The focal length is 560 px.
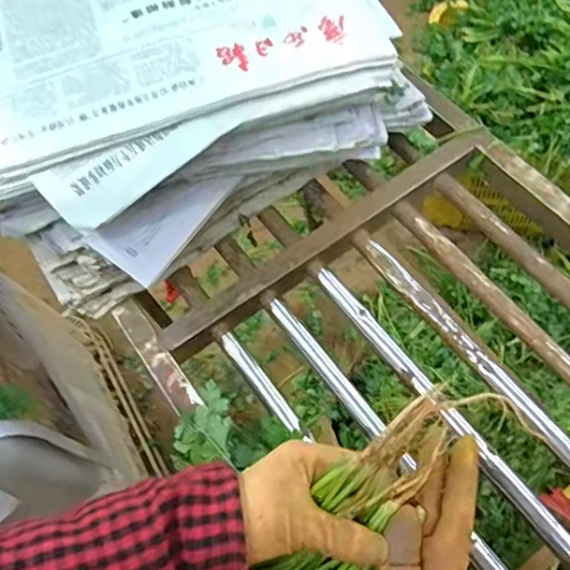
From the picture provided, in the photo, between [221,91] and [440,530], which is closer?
[440,530]

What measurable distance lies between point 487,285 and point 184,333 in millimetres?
308

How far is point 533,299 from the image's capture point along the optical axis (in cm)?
133.9

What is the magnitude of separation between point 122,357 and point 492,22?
1267mm

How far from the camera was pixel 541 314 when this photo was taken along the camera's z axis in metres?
1.339

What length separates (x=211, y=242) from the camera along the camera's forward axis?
0.632m

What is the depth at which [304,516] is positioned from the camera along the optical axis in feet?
1.132

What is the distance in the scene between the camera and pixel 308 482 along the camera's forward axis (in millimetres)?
367

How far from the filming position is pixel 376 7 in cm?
58.8

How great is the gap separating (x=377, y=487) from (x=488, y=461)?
0.167 metres

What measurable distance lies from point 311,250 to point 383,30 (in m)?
0.231

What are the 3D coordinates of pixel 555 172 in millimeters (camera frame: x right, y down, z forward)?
(586, -241, 1179)

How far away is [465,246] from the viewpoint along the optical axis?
5.020ft

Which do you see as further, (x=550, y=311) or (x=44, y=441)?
(x=550, y=311)

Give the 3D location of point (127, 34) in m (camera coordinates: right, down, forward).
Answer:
(-0.152, -0.245, 0.585)

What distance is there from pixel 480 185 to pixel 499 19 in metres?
0.394

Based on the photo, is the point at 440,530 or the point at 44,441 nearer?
the point at 440,530

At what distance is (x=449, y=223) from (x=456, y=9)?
53.6 cm

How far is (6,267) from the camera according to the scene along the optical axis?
1.722m

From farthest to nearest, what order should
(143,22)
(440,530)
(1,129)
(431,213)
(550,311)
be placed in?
(431,213), (550,311), (143,22), (1,129), (440,530)

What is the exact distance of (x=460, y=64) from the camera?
4.334ft

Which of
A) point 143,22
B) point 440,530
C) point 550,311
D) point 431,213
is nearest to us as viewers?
point 440,530

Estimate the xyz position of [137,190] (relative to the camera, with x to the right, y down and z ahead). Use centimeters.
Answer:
(-13.2, -8.4, 52.7)
